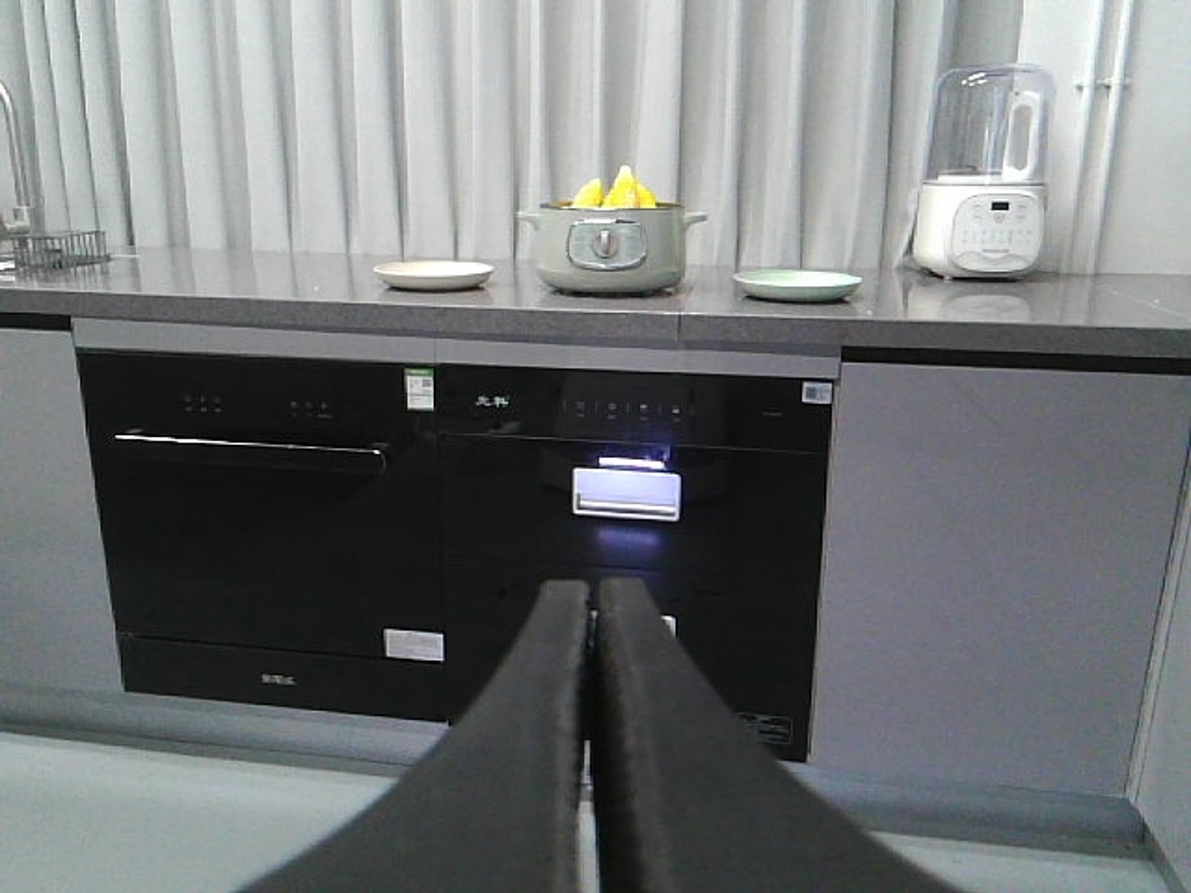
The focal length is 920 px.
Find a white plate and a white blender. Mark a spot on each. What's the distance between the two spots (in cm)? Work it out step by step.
White plate: pixel (402, 274), depth ≈ 146.1 cm
White blender: pixel (981, 203), depth ≈ 158.5 cm
Offset across the image ≈ 97.0 cm
Depth offset = 158.5 - 146.1 = 12.4 cm
Distance = sqrt(offset across the image^2 + depth offset^2) = sqrt(97.0^2 + 12.4^2) = 97.8 cm
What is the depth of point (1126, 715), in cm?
136.7
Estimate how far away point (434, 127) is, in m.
1.907
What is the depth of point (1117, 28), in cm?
165.5
